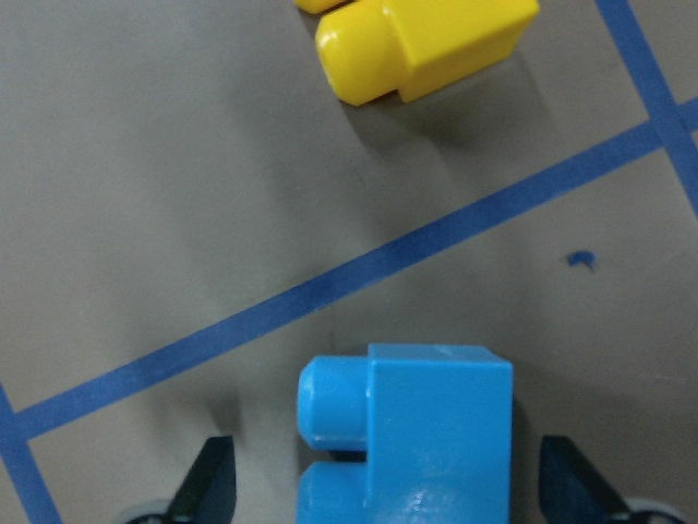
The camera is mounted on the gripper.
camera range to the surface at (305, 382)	144mm.
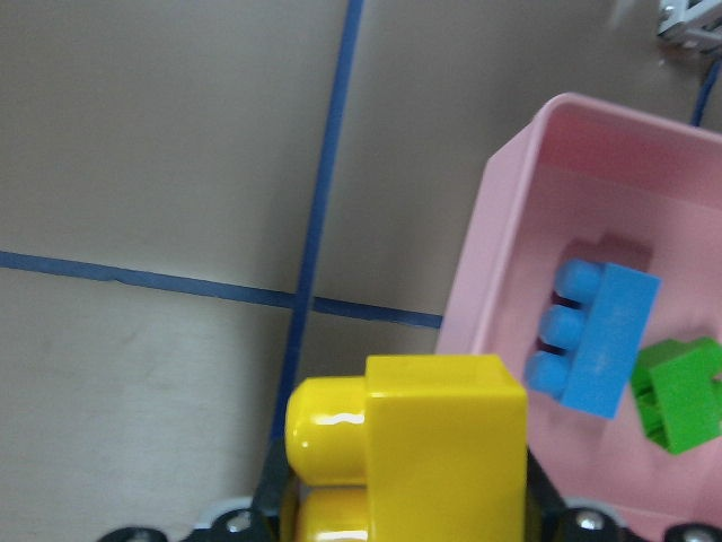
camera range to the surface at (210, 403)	337mm.
